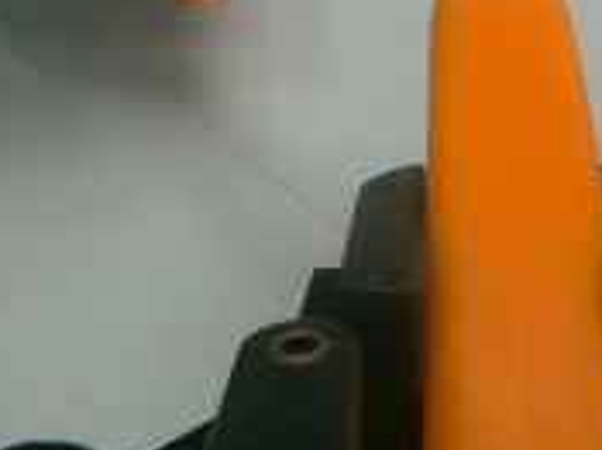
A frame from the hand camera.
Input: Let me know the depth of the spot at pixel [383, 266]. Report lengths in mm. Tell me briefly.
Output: Close to 81mm.
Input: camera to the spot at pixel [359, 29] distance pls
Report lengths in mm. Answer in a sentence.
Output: I'd estimate 283mm.
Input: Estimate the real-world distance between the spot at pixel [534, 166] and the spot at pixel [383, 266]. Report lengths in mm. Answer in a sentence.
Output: I get 24mm.
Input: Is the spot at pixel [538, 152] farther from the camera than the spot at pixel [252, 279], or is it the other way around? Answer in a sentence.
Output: My answer is the spot at pixel [252, 279].
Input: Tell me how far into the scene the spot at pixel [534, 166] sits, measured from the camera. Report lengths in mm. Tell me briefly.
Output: Looks like 89mm.
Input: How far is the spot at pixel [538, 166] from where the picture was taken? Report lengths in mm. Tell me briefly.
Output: 89mm from the camera.
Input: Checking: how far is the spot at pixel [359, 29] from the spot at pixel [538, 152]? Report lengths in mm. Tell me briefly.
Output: Looks like 203mm.
